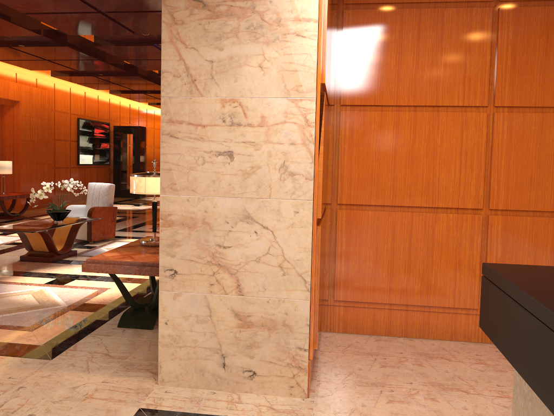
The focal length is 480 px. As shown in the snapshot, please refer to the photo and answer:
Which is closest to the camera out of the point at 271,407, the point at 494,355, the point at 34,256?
the point at 271,407

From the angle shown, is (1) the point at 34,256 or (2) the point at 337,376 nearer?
(2) the point at 337,376

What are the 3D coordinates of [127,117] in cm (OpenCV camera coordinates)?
(-565, -270, 1812)

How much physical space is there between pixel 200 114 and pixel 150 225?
7625mm

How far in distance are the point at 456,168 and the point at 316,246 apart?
5.14 feet

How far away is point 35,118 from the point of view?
40.9 ft

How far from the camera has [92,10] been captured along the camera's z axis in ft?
20.0

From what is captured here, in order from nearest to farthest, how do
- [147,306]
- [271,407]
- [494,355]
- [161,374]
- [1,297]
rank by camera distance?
[271,407], [161,374], [494,355], [147,306], [1,297]

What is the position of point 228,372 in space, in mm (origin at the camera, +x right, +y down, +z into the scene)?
(-298, 1128, 2950)

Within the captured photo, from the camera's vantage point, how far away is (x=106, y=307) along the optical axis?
4532 millimetres

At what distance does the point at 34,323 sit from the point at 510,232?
3.99m

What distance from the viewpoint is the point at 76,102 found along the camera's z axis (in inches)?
574

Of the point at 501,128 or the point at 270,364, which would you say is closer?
the point at 270,364

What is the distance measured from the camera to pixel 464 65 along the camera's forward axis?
3729 mm

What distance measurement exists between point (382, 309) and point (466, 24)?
2.35m

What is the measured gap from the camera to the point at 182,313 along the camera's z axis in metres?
2.97

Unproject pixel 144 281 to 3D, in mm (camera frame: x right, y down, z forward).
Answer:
(-1528, 1068, 5539)

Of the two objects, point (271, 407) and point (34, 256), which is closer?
point (271, 407)

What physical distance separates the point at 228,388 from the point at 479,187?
240 cm

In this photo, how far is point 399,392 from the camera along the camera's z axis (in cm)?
300

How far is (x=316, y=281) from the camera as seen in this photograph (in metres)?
2.89

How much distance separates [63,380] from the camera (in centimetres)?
305

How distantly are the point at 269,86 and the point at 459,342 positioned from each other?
261 cm
